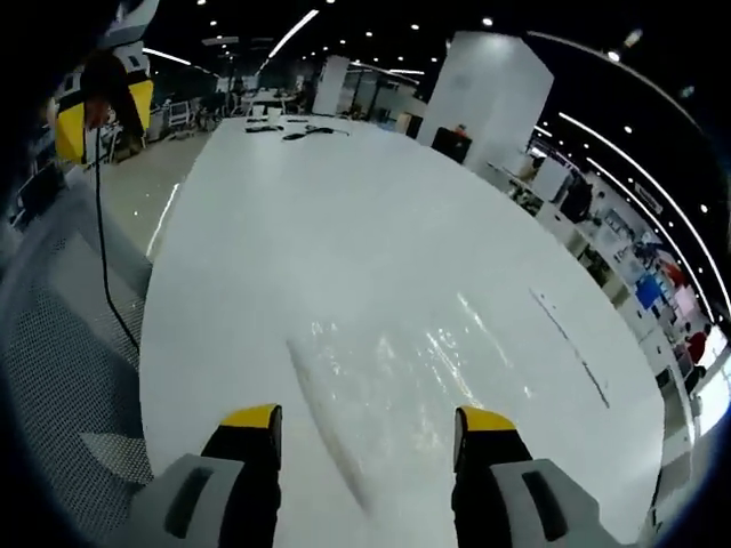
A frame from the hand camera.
est. distance the surface at <336, 491> to the surface at <163, 296>: 25.0 cm.
the surface at <336, 491> distance to camera: 12.9 cm.
shallower of the surface at <299, 372> and the surface at <326, 110>: The surface at <299, 372>.
camera range to the surface at <215, 281>: 22.7 cm.
farther-by the surface at <358, 93> vs the surface at <432, 393>: 409.0 cm.
